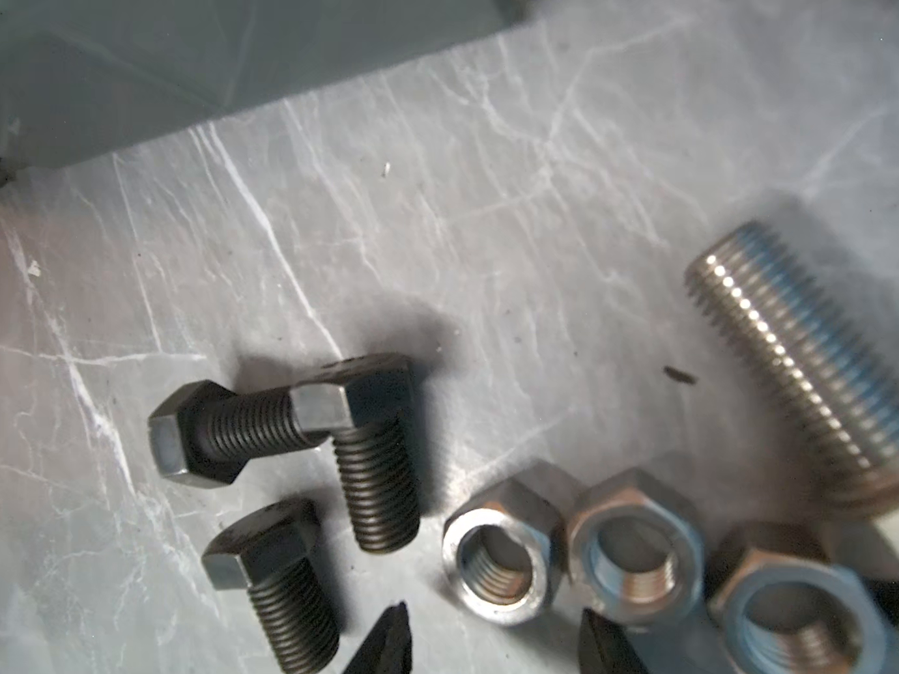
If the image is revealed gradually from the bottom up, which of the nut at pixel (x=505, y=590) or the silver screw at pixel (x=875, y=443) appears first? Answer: the nut
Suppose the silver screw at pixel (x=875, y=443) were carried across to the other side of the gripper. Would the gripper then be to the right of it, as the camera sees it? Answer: yes
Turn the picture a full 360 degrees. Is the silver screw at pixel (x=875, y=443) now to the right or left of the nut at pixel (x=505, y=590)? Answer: right
